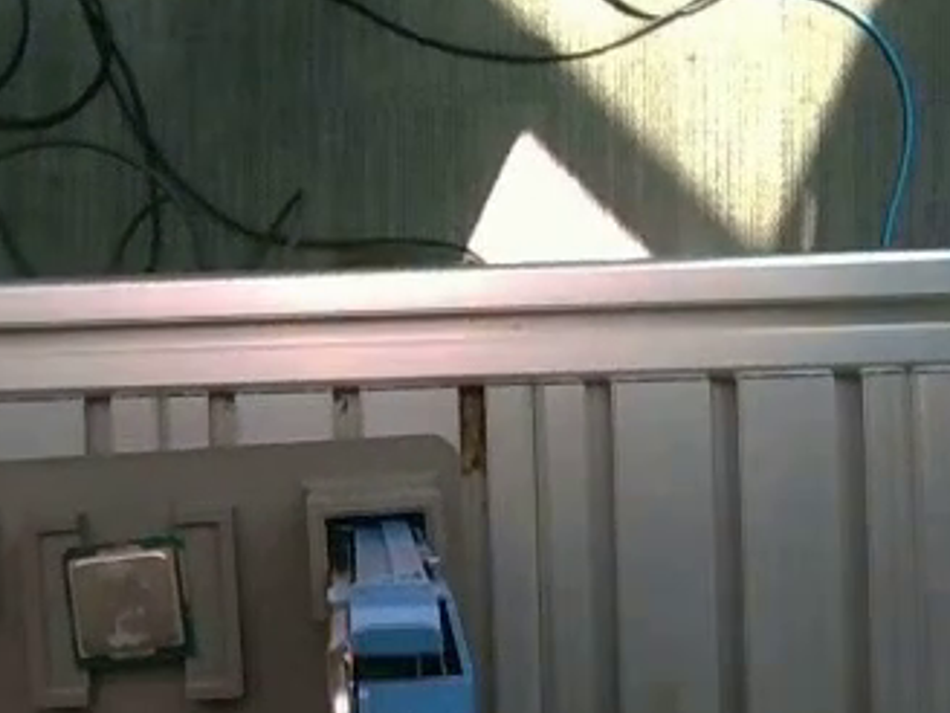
To get the processor chip near [128, 615] to the horizontal middle of the wrist-camera image, which way does it need to be moved sideways?
Answer: right
From this view, does the processor chip near [128, 615] appear narrower than 1.9 cm?
Answer: nope
